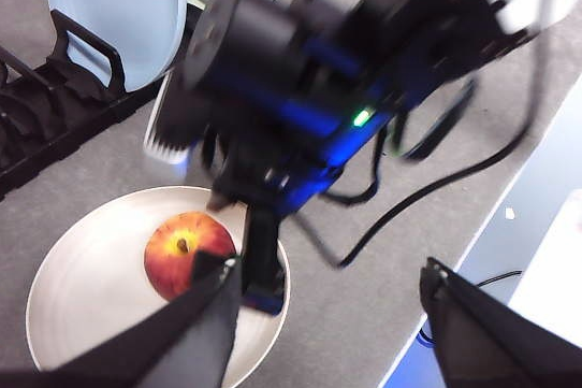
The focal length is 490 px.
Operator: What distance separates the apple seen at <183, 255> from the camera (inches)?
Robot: 14.6
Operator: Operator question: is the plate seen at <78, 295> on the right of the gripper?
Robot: Nope
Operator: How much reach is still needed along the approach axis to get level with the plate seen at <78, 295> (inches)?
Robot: 9.0
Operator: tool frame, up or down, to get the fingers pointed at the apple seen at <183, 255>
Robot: down
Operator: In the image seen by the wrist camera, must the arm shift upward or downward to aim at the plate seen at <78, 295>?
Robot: down
